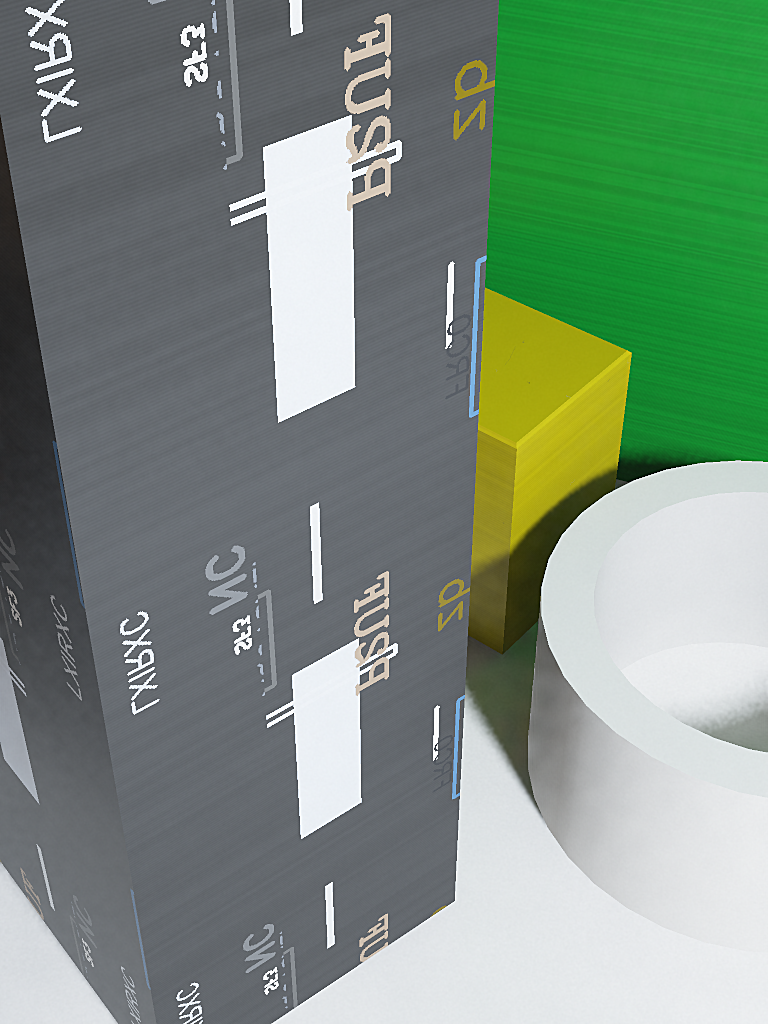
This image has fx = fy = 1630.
[request] Give an estimate of the distance between the point at (95, 699) and the point at (369, 863). Use millimeters. Just the number.
[reply] 90
[request] How far apart, point to point, are the point at (511, 931) and the point at (38, 829)? Use millimeters. Just the number.
[reply] 99
[request] Could you estimate how far the point at (38, 829) is from the camera? Use millimeters. Just the number.
[reply] 300
[request] Give me the depth of the point at (511, 931). Use millimeters. Just the number.
[reply] 332
[request] What is the direct line distance between the point at (550, 290) and the point at (451, 196)? Use millimeters. Just the number.
[reply] 190
[request] How far away from the viewer does the point at (451, 196) sit? Use millimeters. Just the number.
[reply] 221
[request] From the camera, how far is the point at (369, 863)? Use millimeters. Just the number.
[reply] 305
[request] Which is closer: the point at (550, 290), the point at (95, 699)?
[reply] point at (95, 699)
